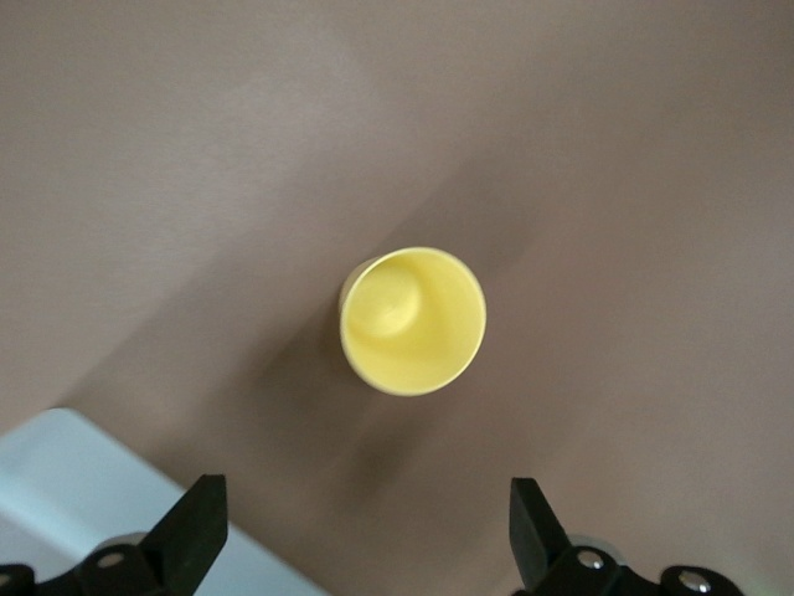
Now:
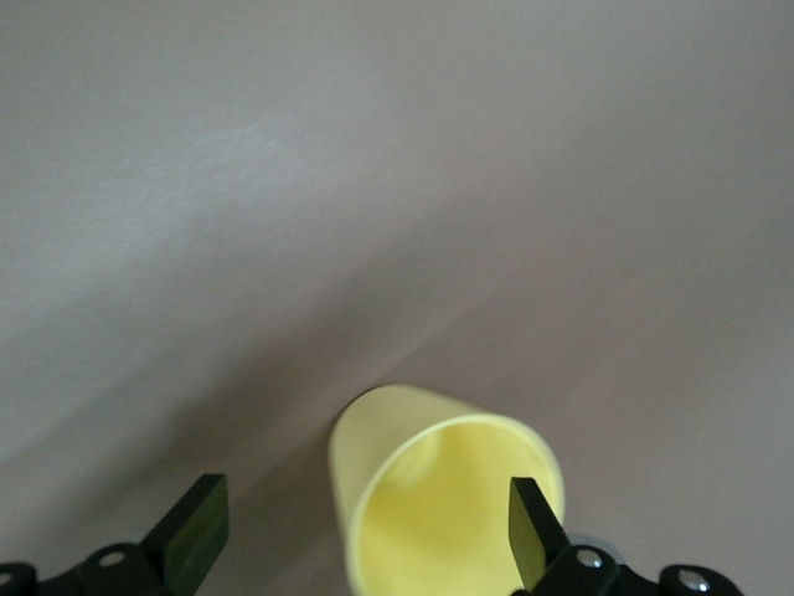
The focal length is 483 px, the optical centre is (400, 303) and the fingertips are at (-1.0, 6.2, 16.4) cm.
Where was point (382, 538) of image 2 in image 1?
[381, 359]
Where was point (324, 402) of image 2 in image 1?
[333, 275]
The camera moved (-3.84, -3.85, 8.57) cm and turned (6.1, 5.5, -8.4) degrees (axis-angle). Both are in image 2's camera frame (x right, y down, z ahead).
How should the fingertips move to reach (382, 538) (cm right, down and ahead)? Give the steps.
Match in image 1: (381, 359)
Lens distortion: small
Corrected for the turn = (381, 359) rotated by (-6.1, -5.5, 8.4) degrees = (322, 406)
Parallax in y = 406 − 538 = -132 px
Pixels from centre = 406 − 303 = 103 px
Depth = (focal length × move down − pixels from centre × move ahead) ÷ parallax = (483 × (-3.85) − 103 × 8.57) ÷ (-132) = (-1859.55 − 882.71) ÷ (-132) = -2742.26 ÷ (-132) = 20.8 cm
Right of the camera = (x − centre x) × depth ÷ focal length = (382 − 400) × 20.8 ÷ 483 = -0.8 cm
Down from the camera = (y − centre y) × depth ÷ focal length = (538 − 303) × 20.8 ÷ 483 = 10.1 cm
Offset = (right, down, depth) − fingertips = (-0.8, 10.1, 20.8) − (-1.0, 6.2, 16.4) = (0.2, 3.9, 4.4) cm
Between the fingers? no
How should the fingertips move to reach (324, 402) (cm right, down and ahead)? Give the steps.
Match in image 1: (333, 275)
Lens distortion: small
Corrected for the turn = (333, 275) rotated by (-6.1, -5.5, 8.4) degrees = (286, 313)
Parallax in y = 313 − 402 = -89 px
Pixels from centre = 313 − 303 = 10 px
Depth = (focal length × move down − pixels from centre × move ahead) ÷ parallax = (483 × (-3.85) − 10 × 8.57) ÷ (-89) = (-1859.55 − 85.7) ÷ (-89) = -1945.25 ÷ (-89) = 21.9 cm
Right of the camera = (x − centre x) × depth ÷ focal length = (324 − 400) × 21.9 ÷ 483 = -3.4 cm
Down from the camera = (y − centre y) × depth ÷ focal length = (402 − 303) × 21.9 ÷ 483 = 4.5 cm
Offset = (right, down, depth) − fingertips = (-3.4, 4.5, 21.9) − (-1.0, 6.2, 16.4) = (-2.4, -1.7, 5.5) cm
Between the fingers? no
